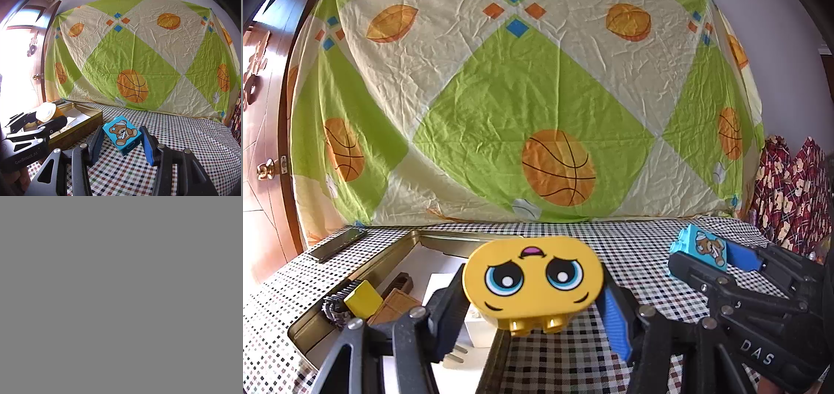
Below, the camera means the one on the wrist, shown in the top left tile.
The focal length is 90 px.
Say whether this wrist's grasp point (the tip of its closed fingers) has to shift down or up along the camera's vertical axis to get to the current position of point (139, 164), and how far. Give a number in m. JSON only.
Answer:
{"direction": "down", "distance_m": 0.101}

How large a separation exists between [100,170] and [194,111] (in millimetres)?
478

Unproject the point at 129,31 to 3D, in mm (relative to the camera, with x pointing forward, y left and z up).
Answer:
(354, -37, 353)

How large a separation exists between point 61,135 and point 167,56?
485 millimetres

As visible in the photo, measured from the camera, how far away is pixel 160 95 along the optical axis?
40.5 centimetres

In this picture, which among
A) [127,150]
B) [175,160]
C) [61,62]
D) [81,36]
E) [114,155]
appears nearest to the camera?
[175,160]

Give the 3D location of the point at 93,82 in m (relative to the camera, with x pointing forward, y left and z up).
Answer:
(0.497, 0.160, 0.119)

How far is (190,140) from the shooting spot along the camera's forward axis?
0.234 meters

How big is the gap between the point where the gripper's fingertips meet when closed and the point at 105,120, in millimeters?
257

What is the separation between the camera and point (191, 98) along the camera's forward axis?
1.173ft

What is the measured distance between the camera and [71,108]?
412 mm

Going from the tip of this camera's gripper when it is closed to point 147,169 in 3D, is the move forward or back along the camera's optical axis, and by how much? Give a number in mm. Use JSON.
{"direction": "forward", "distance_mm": 29}

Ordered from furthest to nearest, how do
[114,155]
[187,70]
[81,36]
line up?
[81,36] > [187,70] > [114,155]

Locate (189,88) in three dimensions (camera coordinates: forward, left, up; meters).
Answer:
(0.350, -0.326, 0.072)

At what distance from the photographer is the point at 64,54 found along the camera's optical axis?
0.493 m

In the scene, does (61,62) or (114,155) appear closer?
(114,155)

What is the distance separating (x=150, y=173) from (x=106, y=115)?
1.031ft

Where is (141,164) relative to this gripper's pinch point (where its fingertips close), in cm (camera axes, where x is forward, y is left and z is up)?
(4.5, -4.5, -10.1)

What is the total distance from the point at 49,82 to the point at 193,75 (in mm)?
985

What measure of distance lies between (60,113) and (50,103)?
2.9cm

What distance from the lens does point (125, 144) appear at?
0.091 meters

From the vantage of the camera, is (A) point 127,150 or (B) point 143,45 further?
(B) point 143,45

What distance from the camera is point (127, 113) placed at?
439 mm

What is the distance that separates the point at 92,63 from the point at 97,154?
47.4 cm

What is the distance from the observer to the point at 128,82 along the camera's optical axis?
0.429 m

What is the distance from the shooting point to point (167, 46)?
12.99 inches

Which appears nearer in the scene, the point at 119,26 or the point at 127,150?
the point at 127,150
